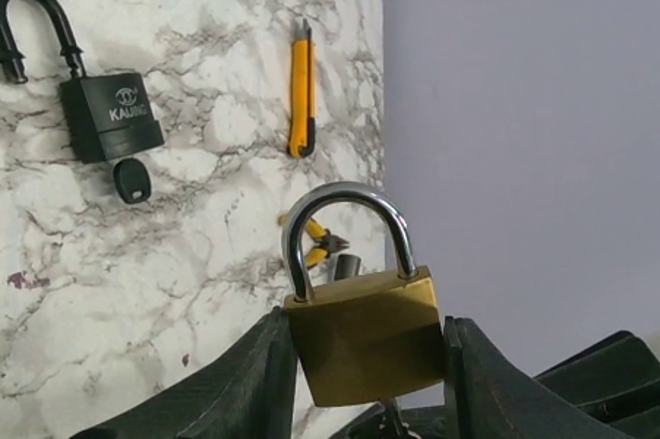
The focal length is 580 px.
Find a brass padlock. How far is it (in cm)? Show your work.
Pixel: (368, 340)
Edge pixels: (285, 311), (429, 272)
Span in pixels = √((429 − 285)² + (311 − 272)²) = 149 px
Actual span ≈ 3.6 cm
Depth = focal length × actual span ÷ span in pixels = 580 × 3.6 ÷ 149 = 14.0 cm
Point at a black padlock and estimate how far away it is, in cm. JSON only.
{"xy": [107, 109], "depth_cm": 33.3}
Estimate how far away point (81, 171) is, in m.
0.345
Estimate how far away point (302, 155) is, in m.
0.591
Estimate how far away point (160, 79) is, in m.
0.410
